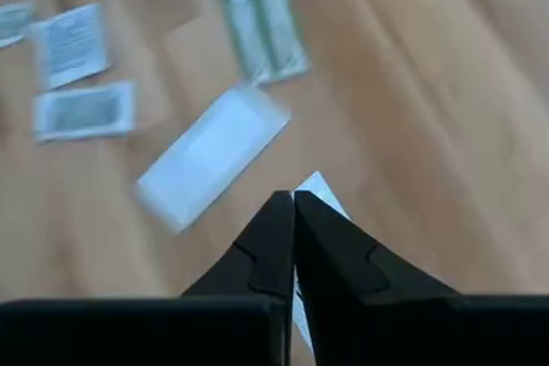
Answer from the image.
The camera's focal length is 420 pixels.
The width of the small white printed strip packet at pixel (243, 121) is four centimetres.
The overall length of the small white printed strip packet at pixel (243, 121) works out to nine centimetres.
